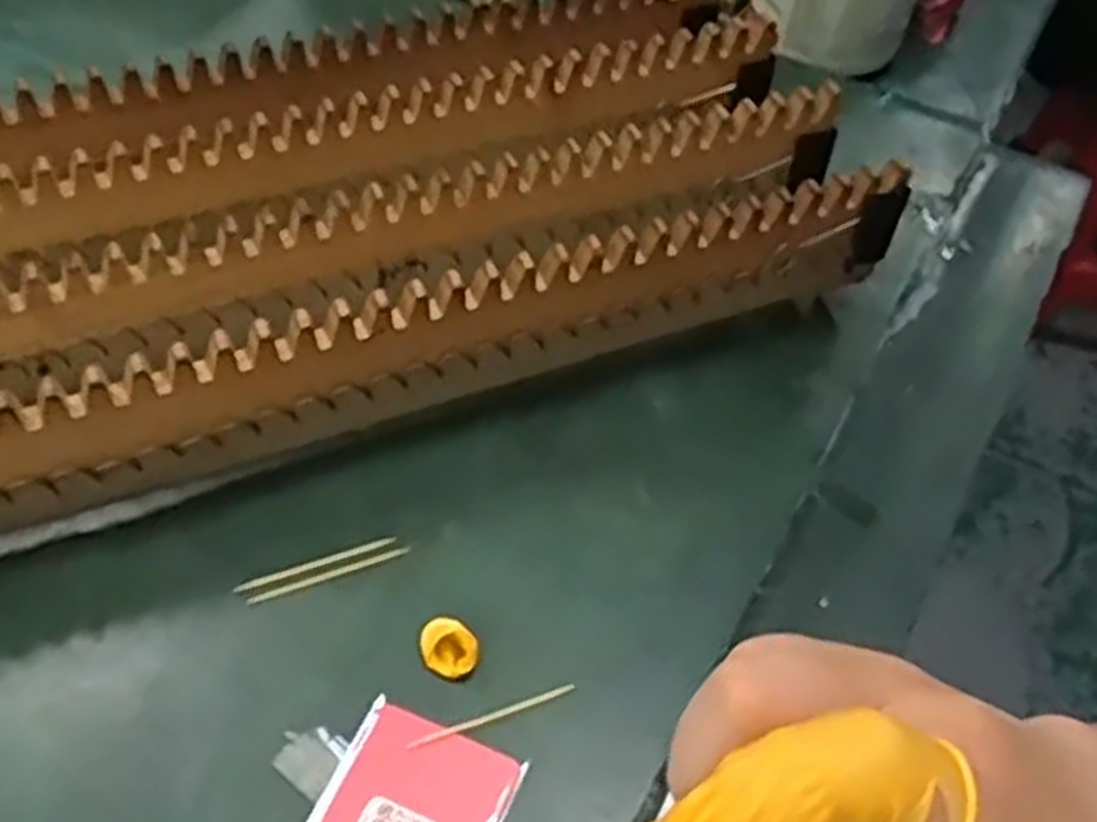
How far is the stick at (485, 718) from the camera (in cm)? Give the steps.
Edge pixels: (407, 746), (576, 687)
Actual size ≈ 6.3 cm
Size in pixels = √((576 - 407)² + (746 - 687)²) = 179 px
Focal length ≈ 1060 px
Distance = focal length × actual size / size in pixels = 1060 × 6.3 / 179 = 37.3 cm
